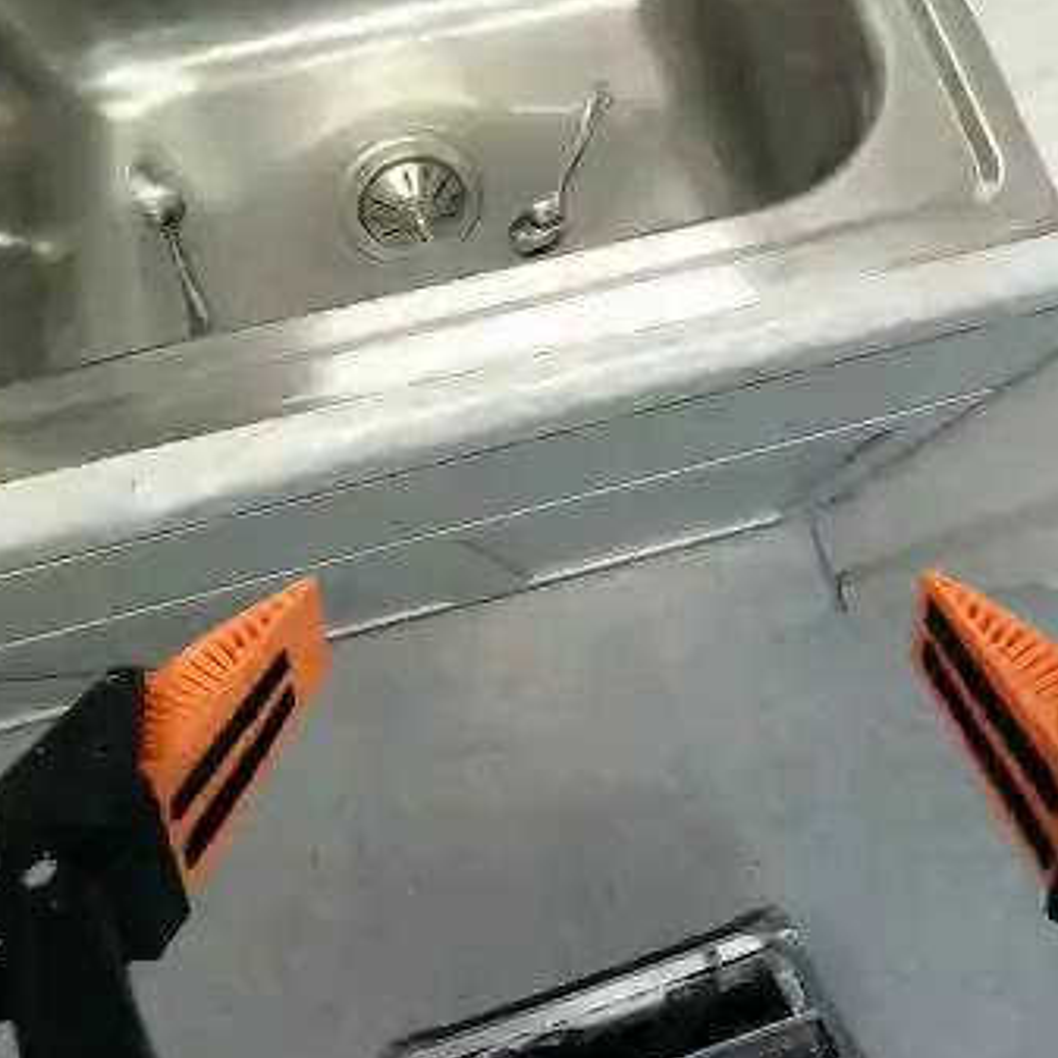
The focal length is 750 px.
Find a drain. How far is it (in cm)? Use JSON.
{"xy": [412, 186], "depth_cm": 58.2}
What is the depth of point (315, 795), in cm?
106.3
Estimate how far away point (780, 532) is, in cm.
115.9
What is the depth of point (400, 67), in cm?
60.1
